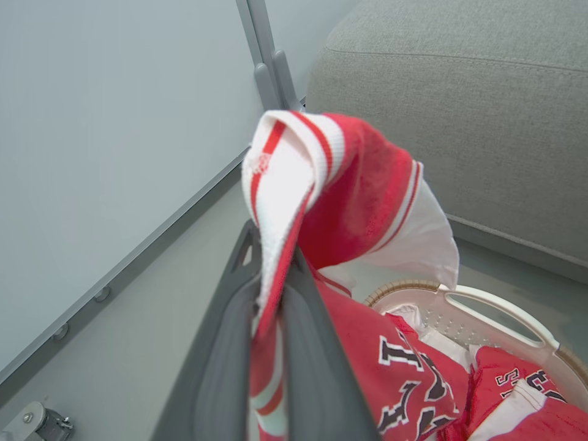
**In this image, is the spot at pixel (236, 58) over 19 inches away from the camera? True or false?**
true

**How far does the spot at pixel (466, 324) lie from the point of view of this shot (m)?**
~0.375 meters

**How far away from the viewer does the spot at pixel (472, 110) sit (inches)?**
~14.1 inches

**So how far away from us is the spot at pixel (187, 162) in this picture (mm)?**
~621 millimeters

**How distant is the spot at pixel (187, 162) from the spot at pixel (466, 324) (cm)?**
~55.9 centimeters

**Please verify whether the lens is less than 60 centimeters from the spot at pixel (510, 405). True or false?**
true

